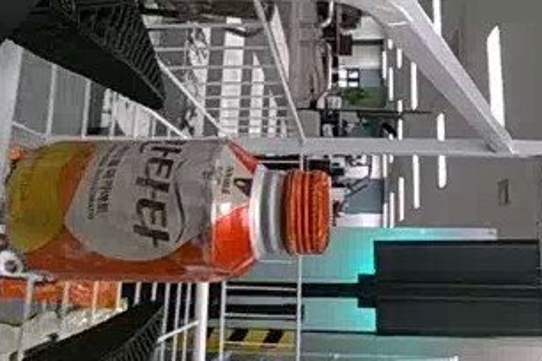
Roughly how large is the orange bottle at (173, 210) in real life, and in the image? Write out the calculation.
Real span ≈ 12.9 cm
Opposite edges: (6, 210), (330, 210)
Apparent span = 330 − 6 = 324 px
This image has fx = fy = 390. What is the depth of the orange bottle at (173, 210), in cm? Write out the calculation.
Depth = focal length × real span ÷ apparent span = 390 × 12.9 ÷ 324 = 15.5 cm
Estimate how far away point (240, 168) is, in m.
0.155
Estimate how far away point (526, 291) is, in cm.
126.6
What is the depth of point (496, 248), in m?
1.292
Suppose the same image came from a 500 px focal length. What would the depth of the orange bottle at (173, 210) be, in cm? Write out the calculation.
Depth = focal length × real span ÷ apparent span = 500 × 12.9 ÷ 324 = 19.9 cm
